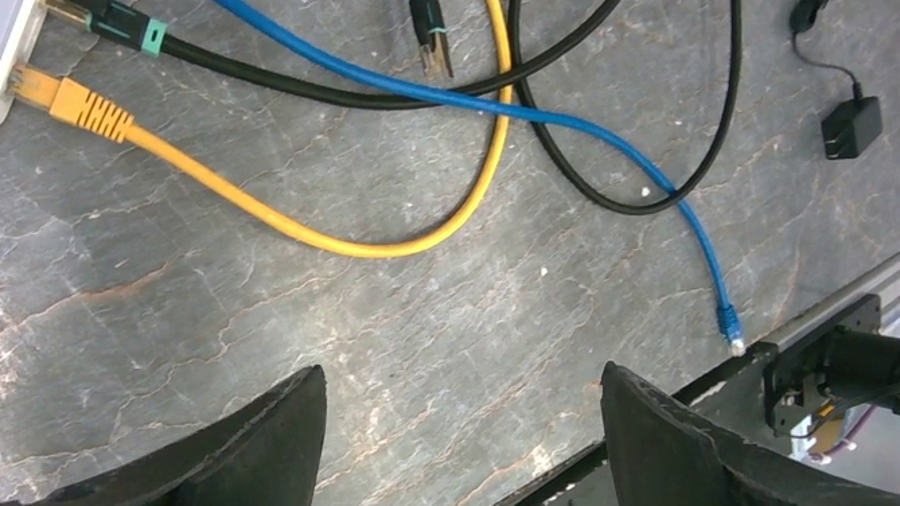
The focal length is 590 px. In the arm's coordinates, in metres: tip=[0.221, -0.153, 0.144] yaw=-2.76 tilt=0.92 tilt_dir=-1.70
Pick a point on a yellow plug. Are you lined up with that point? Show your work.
Yellow plug: at (65, 98)
Where the gripper would land, going straight down: (302, 314)
Error right in the image ~ -0.084 m
Error up in the image ~ 0.080 m
Image right, in the arm's axes = (cos(yaw), sin(yaw)) = (cos(-2.76), sin(-2.76)) = (-0.928, -0.372)
Image up, in the arm's axes = (-sin(yaw), cos(yaw)) = (0.372, -0.928)
Move = error right * image right + error up * image up = -0.084 * (-0.928, -0.372) + 0.080 * (0.372, -0.928) = (0.108, -0.043) m
Target = tip + move = (0.221, -0.153) + (0.108, -0.043) = (0.329, -0.196) m
Distance to move = sqrt(0.108**2 + (-0.043)**2) = 0.116 m
Lined up (within 0.02 m)? 0.116 >= 0.02, so no
